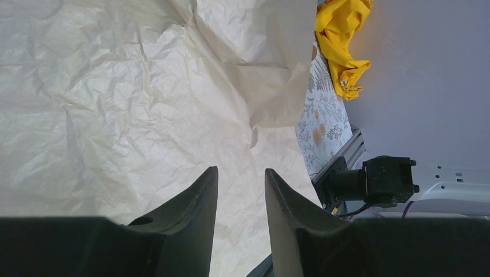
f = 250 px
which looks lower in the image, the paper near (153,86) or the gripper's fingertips The gripper's fingertips.
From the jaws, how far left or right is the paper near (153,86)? Left 91 mm.
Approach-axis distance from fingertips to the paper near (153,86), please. 120 mm.
